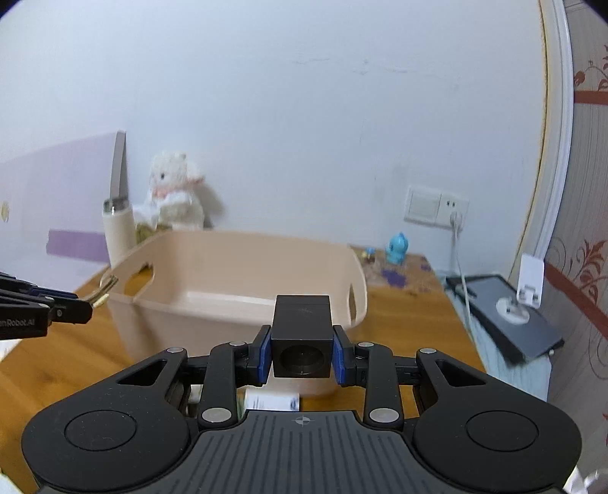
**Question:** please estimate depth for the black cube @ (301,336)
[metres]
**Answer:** 0.124

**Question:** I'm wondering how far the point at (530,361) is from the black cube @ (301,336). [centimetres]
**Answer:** 56.7

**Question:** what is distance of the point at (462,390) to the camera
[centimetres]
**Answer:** 6.1

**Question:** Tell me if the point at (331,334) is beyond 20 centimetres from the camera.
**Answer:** No

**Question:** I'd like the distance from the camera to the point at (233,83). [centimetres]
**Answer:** 56.6

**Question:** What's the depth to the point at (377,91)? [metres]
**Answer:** 0.547

